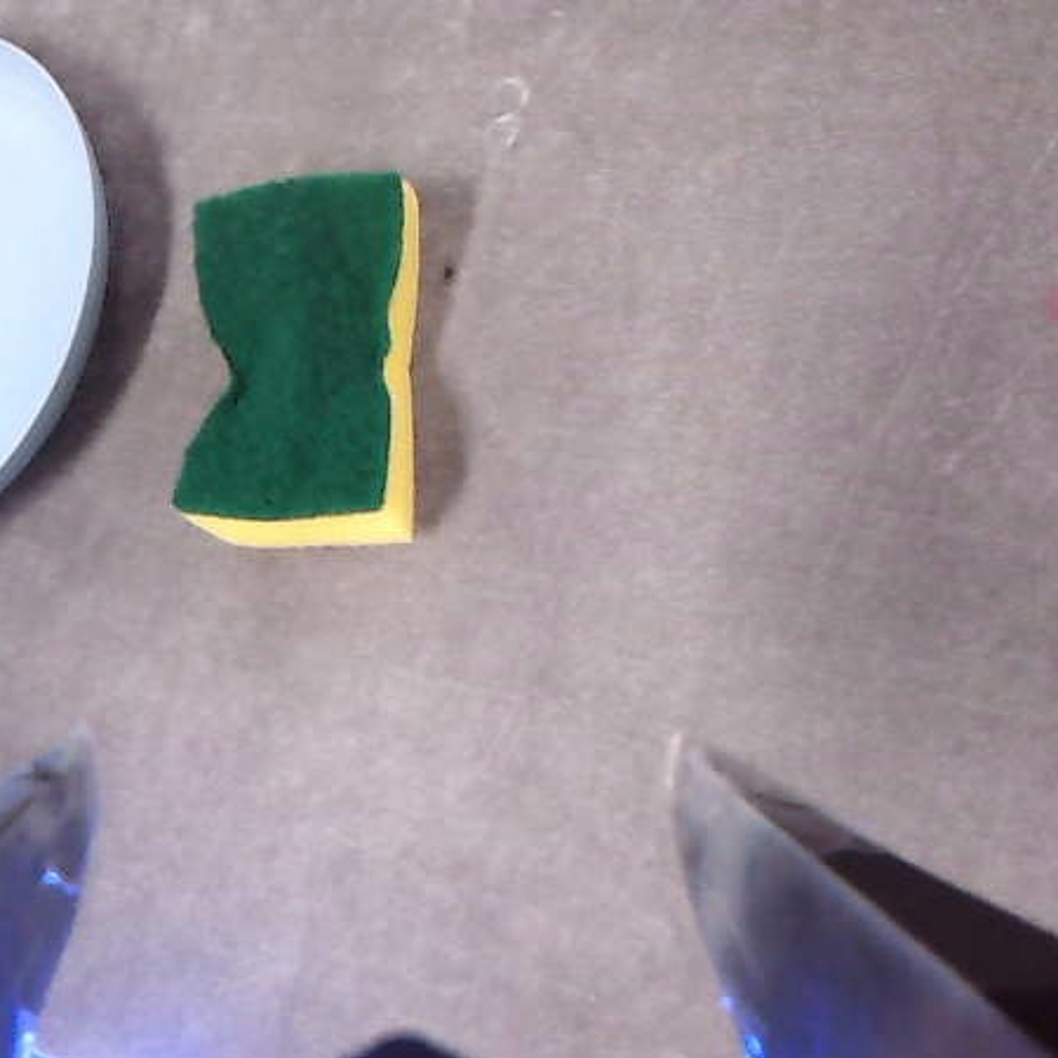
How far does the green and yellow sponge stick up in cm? 3.7 centimeters
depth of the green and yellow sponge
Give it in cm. 29.4 centimeters
